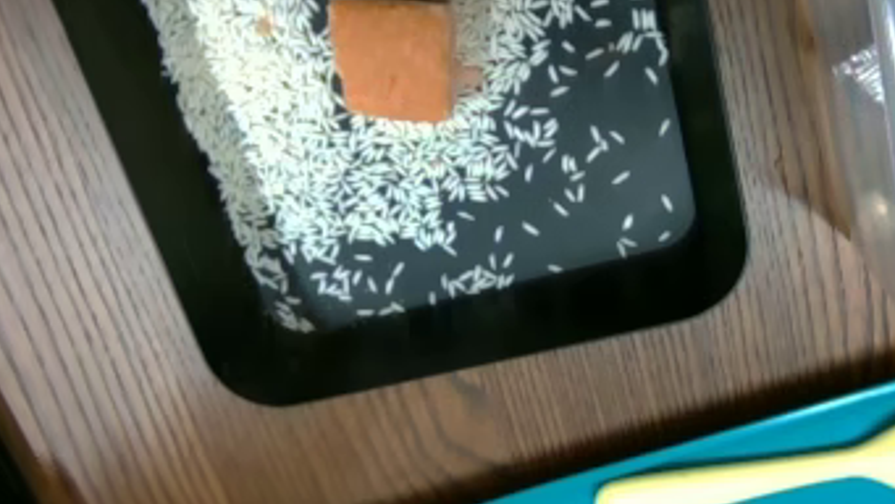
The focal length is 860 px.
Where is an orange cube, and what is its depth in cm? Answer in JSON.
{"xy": [392, 32], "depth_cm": 26.4}
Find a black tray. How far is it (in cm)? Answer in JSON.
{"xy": [279, 366], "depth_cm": 31.5}
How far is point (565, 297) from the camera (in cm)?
31.2
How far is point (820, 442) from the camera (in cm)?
33.4
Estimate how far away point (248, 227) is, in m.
0.32
